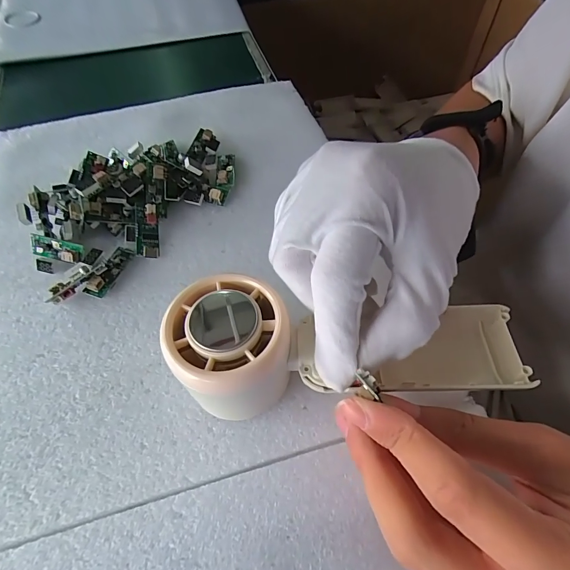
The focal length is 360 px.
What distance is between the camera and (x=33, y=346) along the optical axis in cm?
20.6

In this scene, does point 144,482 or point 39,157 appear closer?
point 144,482

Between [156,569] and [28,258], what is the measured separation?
0.202m

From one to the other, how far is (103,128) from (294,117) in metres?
0.172

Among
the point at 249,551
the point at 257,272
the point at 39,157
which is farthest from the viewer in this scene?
the point at 39,157

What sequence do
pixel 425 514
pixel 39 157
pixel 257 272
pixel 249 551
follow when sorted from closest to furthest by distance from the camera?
pixel 425 514 < pixel 249 551 < pixel 257 272 < pixel 39 157

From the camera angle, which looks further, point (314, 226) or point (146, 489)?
point (146, 489)

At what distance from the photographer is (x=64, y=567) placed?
0.152m

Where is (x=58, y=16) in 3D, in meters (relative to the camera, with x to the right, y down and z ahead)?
(-0.318, -0.377, 0.504)

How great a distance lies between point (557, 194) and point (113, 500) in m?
0.307

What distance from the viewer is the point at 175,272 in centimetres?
23.0

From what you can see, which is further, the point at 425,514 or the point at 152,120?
the point at 152,120

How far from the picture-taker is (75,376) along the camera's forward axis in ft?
0.644

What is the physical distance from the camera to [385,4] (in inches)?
29.69

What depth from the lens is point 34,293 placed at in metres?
0.225

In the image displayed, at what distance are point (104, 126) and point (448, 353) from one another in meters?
0.335

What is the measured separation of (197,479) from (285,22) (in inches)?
32.58

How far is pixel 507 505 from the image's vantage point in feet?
0.362

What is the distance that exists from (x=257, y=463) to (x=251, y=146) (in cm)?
23.7

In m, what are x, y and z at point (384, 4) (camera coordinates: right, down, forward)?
(0.210, -0.590, 0.754)

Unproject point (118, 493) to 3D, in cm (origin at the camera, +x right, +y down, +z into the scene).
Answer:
(-7.7, 9.7, 16.6)

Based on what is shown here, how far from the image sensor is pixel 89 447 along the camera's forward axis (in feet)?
0.578

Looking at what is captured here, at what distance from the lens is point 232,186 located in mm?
269
